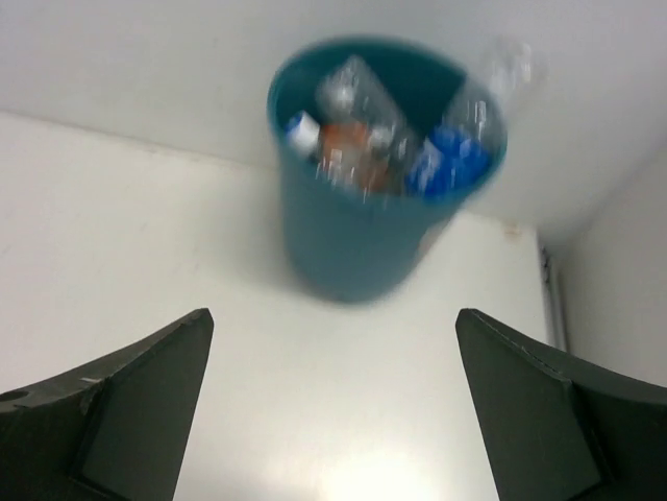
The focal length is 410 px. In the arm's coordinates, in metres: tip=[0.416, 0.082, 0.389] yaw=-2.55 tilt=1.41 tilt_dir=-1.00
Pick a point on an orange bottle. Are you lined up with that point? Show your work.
Orange bottle: at (350, 140)
Going straight down, the gripper lands at: (296, 452)
Gap right in the image ≈ 0.041 m
Gap up in the image ≈ 0.307 m
Image right, in the arm's axes = (cos(yaw), sin(yaw)) = (cos(-2.55), sin(-2.55)) = (-0.830, -0.558)
Image up, in the arm's axes = (-sin(yaw), cos(yaw)) = (0.558, -0.830)
Move = gap right × image right + gap up × image up = 0.041 × (-0.830, -0.558) + 0.307 × (0.558, -0.830) = (0.137, -0.278) m
Target = tip + move = (0.416, 0.082) + (0.137, -0.278) = (0.553, -0.196) m
Distance to move = √(0.137² + (-0.278)²) = 0.310 m
Lined up (within 0.02 m)? 0.310 ≥ 0.02, so no
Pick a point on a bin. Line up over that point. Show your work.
Bin: at (361, 234)
Going straight down, the gripper lands at: (296, 452)
Gap right in the image ≈ 0.049 m
Gap up in the image ≈ 0.178 m
Image right, in the arm's axes = (cos(yaw), sin(yaw)) = (cos(-2.55), sin(-2.55)) = (-0.830, -0.558)
Image up, in the arm's axes = (-sin(yaw), cos(yaw)) = (0.558, -0.830)
Move = gap right × image right + gap up × image up = 0.049 × (-0.830, -0.558) + 0.178 × (0.558, -0.830) = (0.059, -0.175) m
Target = tip + move = (0.416, 0.082) + (0.059, -0.175) = (0.475, -0.093) m
Distance to move = √(0.059² + (-0.175)²) = 0.185 m
Lined up to begin with (within 0.02 m)? 0.185 ≥ 0.02, so no
